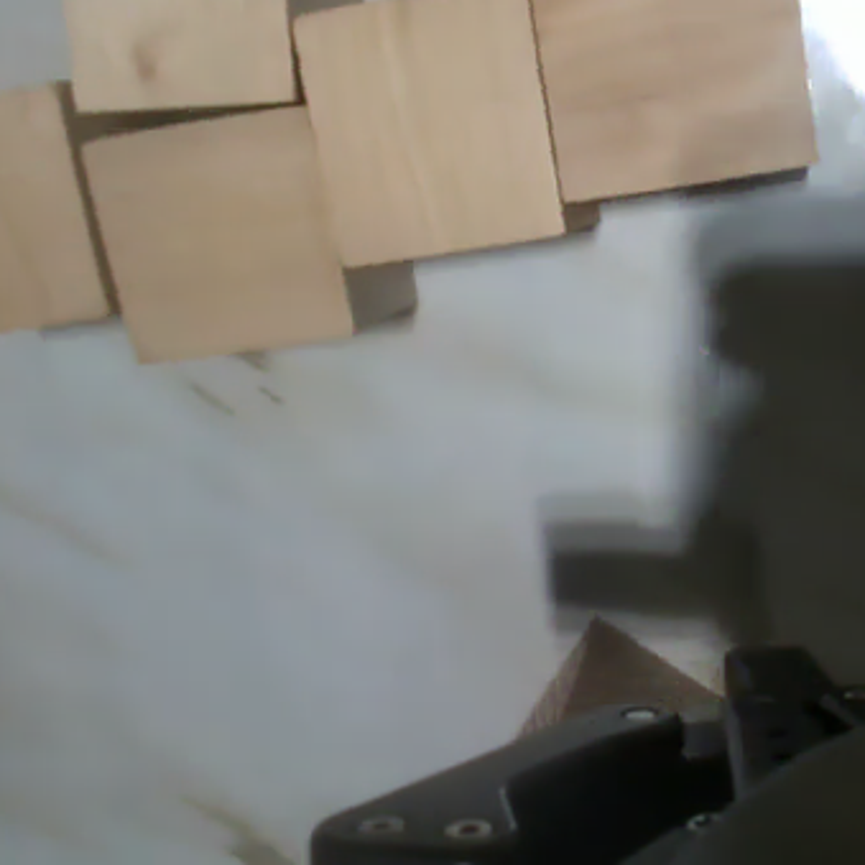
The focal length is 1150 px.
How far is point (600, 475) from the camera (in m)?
0.289
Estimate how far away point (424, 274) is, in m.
0.285
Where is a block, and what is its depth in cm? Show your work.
Location: (672, 39)
Edges: (545, 75), (804, 47)
Size in pixels = sqrt((804 - 545)^2 + (75 - 47)^2) = 261 px
Physical size ≈ 4.9 cm
Depth = focal length * physical size / size in pixels = 1150 * 4.9 / 261 = 21.6 cm
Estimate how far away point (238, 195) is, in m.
0.238
